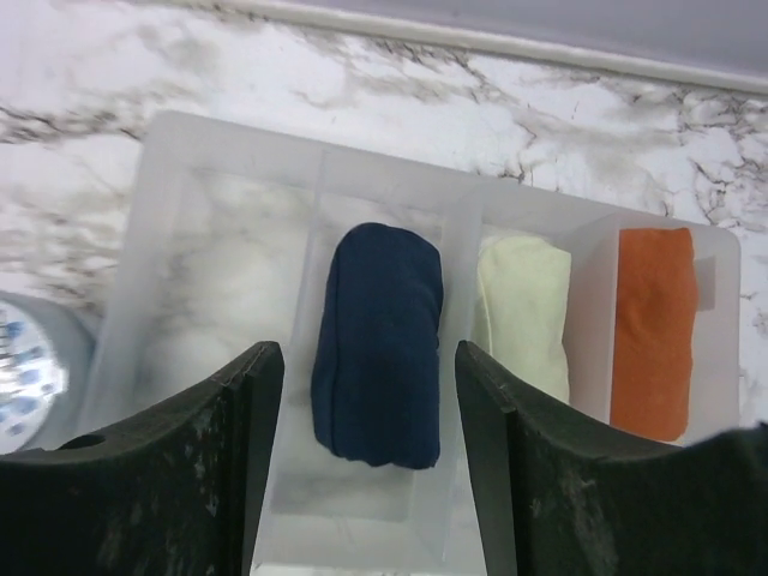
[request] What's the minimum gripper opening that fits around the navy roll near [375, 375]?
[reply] approx. 5.4cm
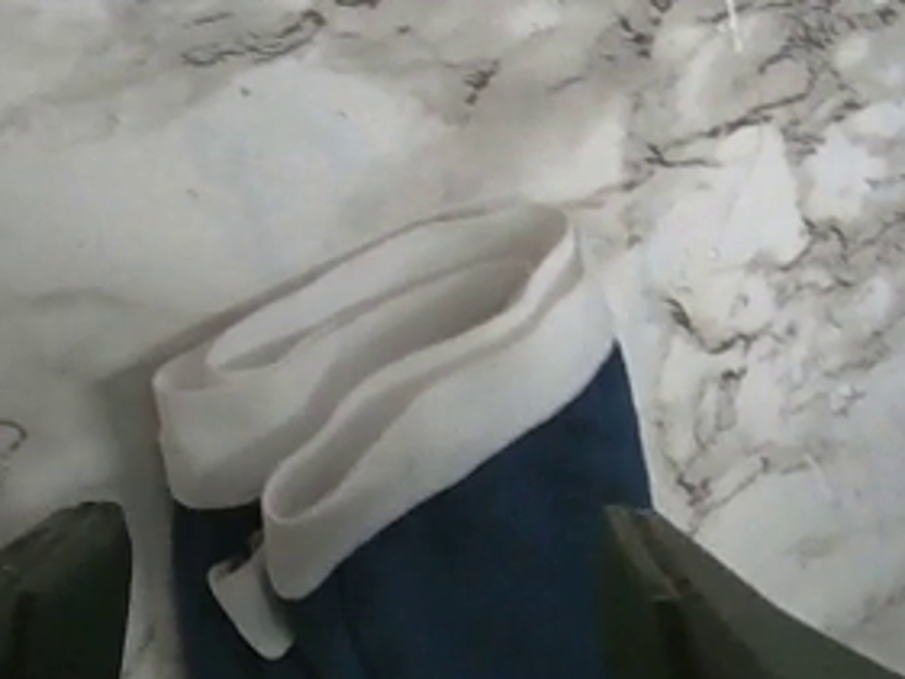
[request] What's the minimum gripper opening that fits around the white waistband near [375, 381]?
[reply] approx. 3.5cm
